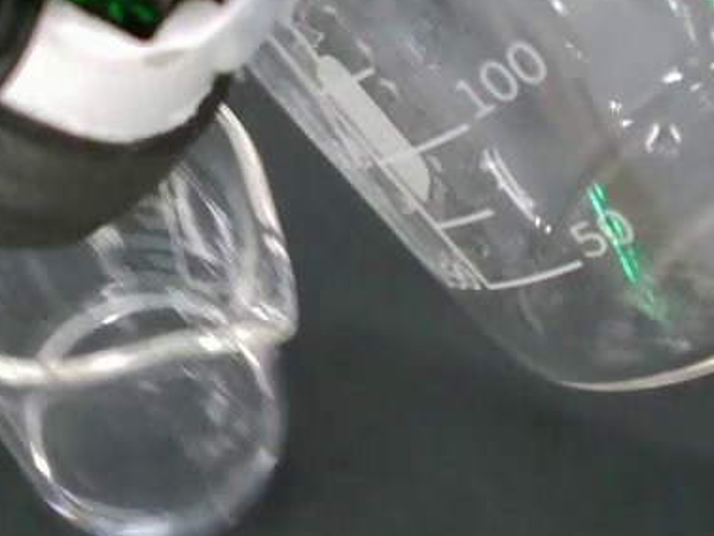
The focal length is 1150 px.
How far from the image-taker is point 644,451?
291 millimetres

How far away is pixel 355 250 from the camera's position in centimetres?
31.8

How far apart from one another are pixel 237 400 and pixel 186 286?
1.37 inches

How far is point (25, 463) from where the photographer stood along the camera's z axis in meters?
0.284

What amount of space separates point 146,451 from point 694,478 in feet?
0.446

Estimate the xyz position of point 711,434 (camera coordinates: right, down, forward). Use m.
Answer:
(0.090, 0.042, 0.294)

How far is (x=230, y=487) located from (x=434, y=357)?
0.207ft

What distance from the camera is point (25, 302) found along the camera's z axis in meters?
0.299

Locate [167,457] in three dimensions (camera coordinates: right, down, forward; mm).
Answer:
(-47, 47, 285)

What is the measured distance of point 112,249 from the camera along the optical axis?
31.0 centimetres

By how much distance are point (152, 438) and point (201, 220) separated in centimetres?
6.3

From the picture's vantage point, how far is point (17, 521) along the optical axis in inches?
10.90

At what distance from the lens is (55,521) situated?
0.909 ft

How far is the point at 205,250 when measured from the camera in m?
0.312

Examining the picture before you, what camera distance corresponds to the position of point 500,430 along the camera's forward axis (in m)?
0.293

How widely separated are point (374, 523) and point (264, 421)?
1.50 inches

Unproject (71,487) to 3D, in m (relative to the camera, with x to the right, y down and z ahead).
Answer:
(-0.069, 0.054, 0.281)

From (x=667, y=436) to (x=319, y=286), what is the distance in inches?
3.87
